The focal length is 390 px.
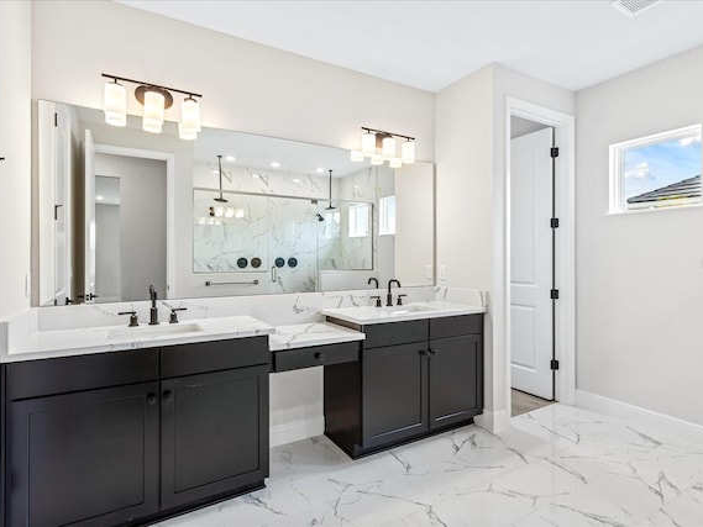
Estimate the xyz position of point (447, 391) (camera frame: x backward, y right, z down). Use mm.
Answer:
(-2833, 692, 922)

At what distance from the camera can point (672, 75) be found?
282cm

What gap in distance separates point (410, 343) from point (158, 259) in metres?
1.68

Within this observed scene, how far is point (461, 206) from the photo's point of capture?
3.18m

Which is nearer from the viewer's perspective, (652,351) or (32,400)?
(32,400)

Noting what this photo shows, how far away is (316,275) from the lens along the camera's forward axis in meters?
2.91

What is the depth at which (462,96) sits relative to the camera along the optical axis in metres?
3.17

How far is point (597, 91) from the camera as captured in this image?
3.29 m

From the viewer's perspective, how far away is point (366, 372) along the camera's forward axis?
8.18 feet

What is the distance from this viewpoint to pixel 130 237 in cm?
233

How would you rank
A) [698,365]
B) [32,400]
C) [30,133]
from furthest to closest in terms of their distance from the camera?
[698,365], [30,133], [32,400]

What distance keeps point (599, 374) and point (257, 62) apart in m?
3.59

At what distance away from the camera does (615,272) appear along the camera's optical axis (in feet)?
10.4

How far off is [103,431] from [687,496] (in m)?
2.93

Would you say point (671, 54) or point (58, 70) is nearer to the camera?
point (58, 70)

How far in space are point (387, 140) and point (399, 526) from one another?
255 centimetres

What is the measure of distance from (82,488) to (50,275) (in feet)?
3.47

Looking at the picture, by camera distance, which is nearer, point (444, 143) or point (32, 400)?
point (32, 400)

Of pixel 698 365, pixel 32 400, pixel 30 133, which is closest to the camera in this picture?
pixel 32 400

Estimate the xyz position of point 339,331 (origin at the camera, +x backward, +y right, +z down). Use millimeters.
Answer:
(-2574, -80, 443)

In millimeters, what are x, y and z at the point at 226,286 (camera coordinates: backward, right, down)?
(-2556, -807, 152)

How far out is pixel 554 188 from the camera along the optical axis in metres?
3.53

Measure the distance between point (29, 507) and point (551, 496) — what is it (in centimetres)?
243
